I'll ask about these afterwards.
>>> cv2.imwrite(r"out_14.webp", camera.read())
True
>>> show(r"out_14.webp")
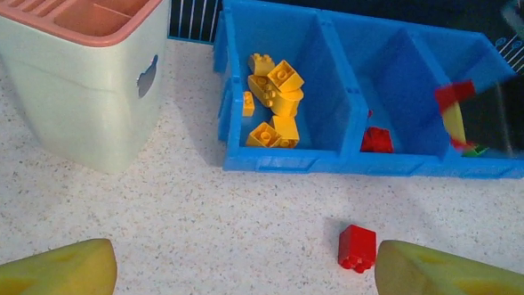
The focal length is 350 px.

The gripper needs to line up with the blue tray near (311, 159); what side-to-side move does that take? 0.080 meters right
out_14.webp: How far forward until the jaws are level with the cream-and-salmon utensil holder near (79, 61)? Approximately 0.195 meters
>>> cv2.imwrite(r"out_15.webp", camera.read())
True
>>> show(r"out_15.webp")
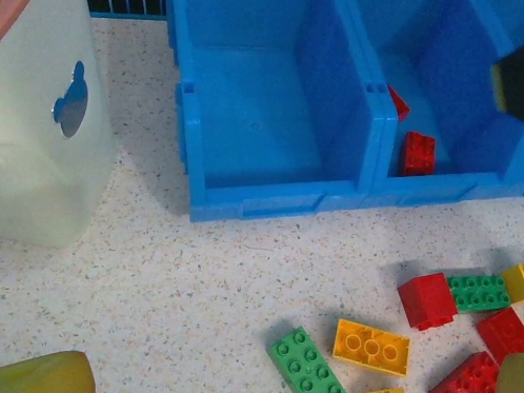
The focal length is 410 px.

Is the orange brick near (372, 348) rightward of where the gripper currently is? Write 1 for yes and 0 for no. 1
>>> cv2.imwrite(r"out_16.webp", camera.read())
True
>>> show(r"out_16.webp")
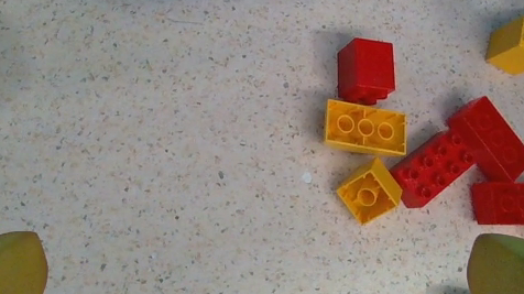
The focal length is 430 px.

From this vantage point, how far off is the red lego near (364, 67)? Approximately 0.314 meters
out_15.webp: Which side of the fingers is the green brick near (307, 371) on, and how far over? 0.012 meters right
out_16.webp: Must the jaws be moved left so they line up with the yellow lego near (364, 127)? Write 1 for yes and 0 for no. 0
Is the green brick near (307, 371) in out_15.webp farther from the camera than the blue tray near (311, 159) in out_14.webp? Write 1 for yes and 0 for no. 0
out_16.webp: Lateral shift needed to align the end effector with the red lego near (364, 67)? 0.080 meters right
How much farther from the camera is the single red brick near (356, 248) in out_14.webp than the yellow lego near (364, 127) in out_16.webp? 0.067 meters
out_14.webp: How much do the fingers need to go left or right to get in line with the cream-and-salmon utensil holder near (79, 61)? 0.130 meters left
